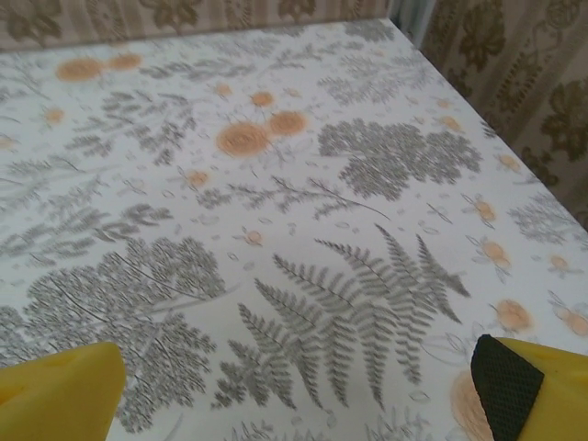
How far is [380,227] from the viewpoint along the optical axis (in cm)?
24.2

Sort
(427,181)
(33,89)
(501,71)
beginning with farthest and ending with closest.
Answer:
(501,71) → (33,89) → (427,181)

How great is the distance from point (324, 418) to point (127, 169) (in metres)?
0.209

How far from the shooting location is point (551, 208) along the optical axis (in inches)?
10.28

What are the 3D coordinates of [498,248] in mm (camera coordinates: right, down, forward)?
(134, 19, 237)

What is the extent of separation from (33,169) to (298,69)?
24.0 cm

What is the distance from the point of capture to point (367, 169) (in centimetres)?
27.4

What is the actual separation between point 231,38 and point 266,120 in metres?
0.141

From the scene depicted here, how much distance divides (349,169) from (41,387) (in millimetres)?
235

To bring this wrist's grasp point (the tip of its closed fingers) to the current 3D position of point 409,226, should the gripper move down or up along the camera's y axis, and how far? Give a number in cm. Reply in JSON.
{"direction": "up", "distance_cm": 3.1}

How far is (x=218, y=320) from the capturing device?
19.8cm

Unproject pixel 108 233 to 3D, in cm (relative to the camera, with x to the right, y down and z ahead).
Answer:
(-12.0, 0.9, 22.7)

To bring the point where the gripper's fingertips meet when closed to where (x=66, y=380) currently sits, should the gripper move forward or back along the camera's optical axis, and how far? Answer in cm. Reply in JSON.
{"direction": "back", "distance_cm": 2.2}

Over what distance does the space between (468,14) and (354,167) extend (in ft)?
0.834

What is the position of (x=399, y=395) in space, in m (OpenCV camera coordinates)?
(0.052, 0.088, 0.180)

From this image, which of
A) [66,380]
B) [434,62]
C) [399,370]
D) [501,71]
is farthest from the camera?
[434,62]

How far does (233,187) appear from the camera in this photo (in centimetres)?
25.5

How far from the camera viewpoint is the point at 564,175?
1.026 ft

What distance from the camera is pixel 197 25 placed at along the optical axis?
0.407 metres

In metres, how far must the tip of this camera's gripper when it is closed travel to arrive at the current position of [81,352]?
0.052

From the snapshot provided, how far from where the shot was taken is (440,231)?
0.795 feet

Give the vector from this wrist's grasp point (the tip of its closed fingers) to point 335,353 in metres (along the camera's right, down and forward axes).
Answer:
(0.020, 0.035, 0.097)

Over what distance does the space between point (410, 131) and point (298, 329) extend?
0.196 meters

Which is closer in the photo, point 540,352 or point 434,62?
point 540,352

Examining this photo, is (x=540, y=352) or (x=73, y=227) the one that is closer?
(x=540, y=352)

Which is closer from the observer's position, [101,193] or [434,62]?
[101,193]

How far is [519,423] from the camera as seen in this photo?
77mm
